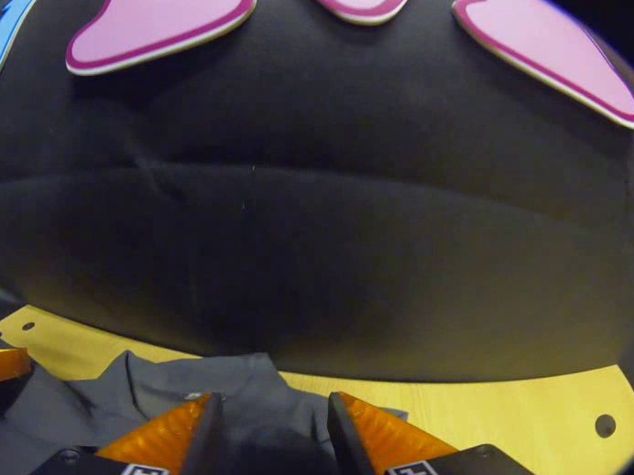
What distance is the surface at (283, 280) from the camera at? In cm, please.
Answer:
20.5 centimetres.
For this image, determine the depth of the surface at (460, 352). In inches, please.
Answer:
9.5 inches.
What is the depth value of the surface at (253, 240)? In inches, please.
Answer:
7.3 inches.
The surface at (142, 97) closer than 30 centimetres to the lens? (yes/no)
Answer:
Yes.
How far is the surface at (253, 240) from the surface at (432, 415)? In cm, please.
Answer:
27.0 centimetres.
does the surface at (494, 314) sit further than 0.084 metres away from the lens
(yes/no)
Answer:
Yes.
